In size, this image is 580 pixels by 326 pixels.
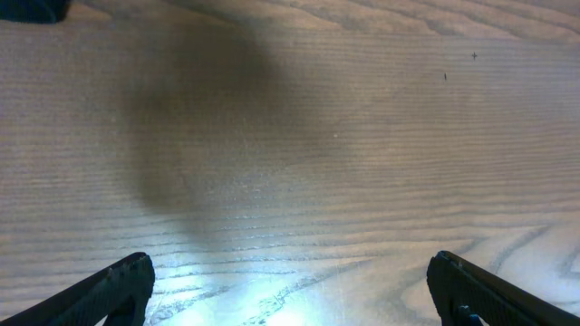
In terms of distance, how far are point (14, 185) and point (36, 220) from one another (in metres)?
0.02

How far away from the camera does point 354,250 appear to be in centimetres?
22.6

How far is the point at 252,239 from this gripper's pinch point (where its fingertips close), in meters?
0.12

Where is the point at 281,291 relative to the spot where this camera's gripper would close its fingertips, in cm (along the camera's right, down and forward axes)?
(-0.7, 5.8, 11.6)

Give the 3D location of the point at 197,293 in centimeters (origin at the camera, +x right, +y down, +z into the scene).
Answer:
(-6.3, 8.7, 19.6)

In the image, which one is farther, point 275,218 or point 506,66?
point 506,66

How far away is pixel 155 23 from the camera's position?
193mm

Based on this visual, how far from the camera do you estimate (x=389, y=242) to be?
0.768 ft

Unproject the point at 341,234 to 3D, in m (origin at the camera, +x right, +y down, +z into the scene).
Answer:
(0.037, 0.054, 0.224)

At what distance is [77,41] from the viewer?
0.594ft

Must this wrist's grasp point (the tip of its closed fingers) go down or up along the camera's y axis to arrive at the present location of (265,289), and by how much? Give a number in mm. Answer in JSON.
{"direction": "down", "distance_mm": 55}

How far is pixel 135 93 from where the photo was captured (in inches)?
7.44

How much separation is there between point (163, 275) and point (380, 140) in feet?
0.60

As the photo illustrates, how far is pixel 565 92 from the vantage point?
0.950ft

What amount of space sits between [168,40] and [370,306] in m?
0.24

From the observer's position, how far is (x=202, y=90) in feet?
0.66

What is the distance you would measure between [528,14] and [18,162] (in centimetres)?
42.7

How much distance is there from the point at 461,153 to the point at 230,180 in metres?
0.20

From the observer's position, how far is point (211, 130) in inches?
7.91

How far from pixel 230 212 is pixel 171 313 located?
0.07 meters

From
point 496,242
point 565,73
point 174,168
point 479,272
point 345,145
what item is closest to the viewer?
point 479,272

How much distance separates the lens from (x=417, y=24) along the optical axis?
0.808 feet

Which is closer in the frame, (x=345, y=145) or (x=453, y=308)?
(x=453, y=308)

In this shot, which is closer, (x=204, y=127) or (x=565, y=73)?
(x=204, y=127)

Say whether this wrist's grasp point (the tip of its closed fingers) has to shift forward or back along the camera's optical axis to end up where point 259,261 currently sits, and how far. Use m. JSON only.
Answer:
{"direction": "forward", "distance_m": 0.112}

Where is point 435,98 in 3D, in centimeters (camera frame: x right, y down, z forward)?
(12.2, -5.6, 24.9)

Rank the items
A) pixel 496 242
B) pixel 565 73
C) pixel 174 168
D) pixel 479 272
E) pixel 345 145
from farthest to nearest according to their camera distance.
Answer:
pixel 565 73
pixel 496 242
pixel 345 145
pixel 174 168
pixel 479 272
